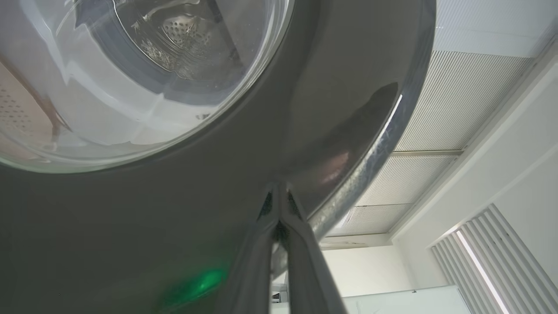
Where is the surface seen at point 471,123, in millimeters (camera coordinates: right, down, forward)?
(1700, -409, 1825)

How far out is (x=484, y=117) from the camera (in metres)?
1.776

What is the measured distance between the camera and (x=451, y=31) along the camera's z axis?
1.212m

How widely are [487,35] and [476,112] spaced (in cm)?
75.0

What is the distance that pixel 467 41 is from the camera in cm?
124.7

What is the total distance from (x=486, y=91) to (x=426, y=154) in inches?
27.91

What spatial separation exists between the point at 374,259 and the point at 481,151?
2110 millimetres

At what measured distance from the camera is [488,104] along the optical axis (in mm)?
1681

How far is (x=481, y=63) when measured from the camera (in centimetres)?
143.3

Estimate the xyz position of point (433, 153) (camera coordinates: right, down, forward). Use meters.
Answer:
(1.536, -0.158, 2.098)

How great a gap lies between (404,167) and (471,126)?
68.1cm

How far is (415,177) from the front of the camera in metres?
2.395

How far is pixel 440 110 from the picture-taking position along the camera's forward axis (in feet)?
5.697

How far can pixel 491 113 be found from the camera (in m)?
1.736

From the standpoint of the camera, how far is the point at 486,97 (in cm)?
163.0

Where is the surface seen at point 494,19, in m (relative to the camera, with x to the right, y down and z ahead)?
(1.254, -0.879, 1.151)
